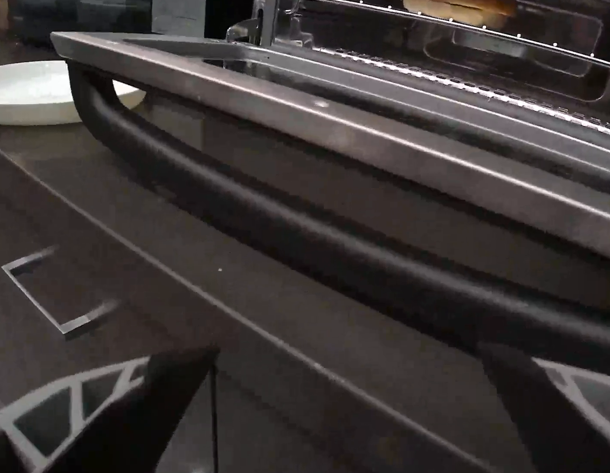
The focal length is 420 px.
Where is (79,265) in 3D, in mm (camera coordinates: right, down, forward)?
(-140, 18, 260)

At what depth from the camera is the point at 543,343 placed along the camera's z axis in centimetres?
14.0

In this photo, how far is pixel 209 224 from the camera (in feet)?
0.761

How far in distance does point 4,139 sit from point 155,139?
0.513 ft

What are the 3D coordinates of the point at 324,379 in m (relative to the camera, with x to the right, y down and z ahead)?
(0.007, 0.053, 0.154)

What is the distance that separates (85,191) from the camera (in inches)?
9.79

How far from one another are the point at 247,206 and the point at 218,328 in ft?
0.196

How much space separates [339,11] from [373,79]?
8.1cm

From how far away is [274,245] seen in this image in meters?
0.205

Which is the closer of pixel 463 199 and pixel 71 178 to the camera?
pixel 463 199

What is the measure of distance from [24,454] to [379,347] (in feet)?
0.423

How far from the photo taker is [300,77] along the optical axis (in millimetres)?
357

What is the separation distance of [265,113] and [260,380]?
11.2cm

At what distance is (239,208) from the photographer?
208 mm

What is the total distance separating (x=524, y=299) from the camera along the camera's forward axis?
0.145 m

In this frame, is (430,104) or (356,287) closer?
(356,287)

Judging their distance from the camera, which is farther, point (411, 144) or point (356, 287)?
point (356, 287)

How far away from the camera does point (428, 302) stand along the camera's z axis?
0.163m

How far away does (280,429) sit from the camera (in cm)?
18.9

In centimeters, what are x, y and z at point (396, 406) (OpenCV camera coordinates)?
(3.1, 6.0, 14.3)

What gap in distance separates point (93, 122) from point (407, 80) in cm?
21.9

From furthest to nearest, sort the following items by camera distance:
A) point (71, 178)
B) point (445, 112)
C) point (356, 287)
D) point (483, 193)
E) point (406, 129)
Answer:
point (445, 112), point (71, 178), point (356, 287), point (406, 129), point (483, 193)

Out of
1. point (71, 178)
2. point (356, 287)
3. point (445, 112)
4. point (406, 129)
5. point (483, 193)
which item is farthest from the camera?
point (445, 112)
